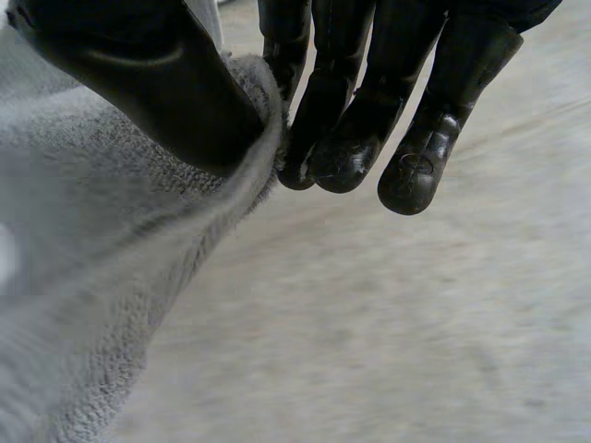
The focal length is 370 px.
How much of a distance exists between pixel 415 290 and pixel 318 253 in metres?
0.15

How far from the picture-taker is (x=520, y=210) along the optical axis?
0.57 metres

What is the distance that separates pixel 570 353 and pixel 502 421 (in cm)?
13.2

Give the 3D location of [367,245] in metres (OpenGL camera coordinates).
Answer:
(0.119, -0.043, -0.573)

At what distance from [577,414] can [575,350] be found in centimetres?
7.9

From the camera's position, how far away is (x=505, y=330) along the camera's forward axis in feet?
1.65

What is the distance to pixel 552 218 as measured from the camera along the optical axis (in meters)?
0.56

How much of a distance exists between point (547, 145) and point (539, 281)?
241mm

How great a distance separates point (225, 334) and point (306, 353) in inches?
4.83

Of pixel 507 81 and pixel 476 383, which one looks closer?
pixel 476 383

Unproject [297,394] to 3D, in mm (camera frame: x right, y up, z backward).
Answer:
(8, -243, -499)

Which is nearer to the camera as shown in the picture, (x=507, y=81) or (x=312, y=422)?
(x=312, y=422)

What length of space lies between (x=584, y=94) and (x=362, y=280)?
1.725 ft

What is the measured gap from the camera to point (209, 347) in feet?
1.76

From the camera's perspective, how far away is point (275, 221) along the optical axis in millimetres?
607

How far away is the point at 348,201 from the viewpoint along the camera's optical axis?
0.61 metres

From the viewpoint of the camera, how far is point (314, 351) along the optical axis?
0.52m

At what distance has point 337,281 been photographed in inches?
21.89

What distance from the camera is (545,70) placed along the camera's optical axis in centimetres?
66.7

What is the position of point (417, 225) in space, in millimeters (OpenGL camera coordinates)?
(200, -11, -578)
